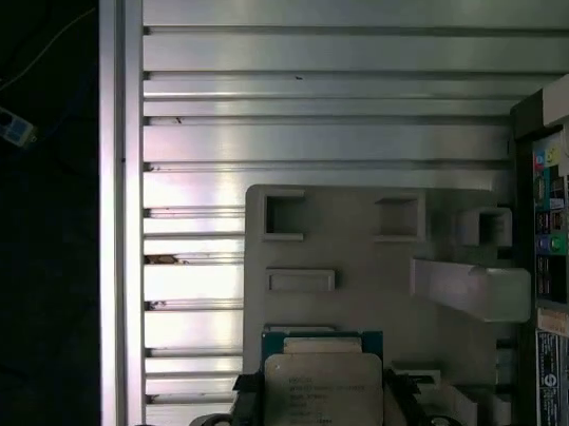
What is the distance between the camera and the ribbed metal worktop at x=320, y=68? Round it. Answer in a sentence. I'd say 0.37 metres.
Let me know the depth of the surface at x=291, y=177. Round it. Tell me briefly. 0.36 metres or so.
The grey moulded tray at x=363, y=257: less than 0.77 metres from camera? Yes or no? yes
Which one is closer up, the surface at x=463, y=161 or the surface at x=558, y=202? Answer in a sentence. It looks like the surface at x=558, y=202 is nearer.
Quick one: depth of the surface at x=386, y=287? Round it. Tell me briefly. Roughly 0.35 metres from the viewpoint.
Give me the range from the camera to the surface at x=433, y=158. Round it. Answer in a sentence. The camera is 0.36 metres from the surface at x=433, y=158.
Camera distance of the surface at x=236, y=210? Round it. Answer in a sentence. Its depth is about 0.36 metres.
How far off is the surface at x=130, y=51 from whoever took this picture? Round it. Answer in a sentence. It's about 0.37 metres away.
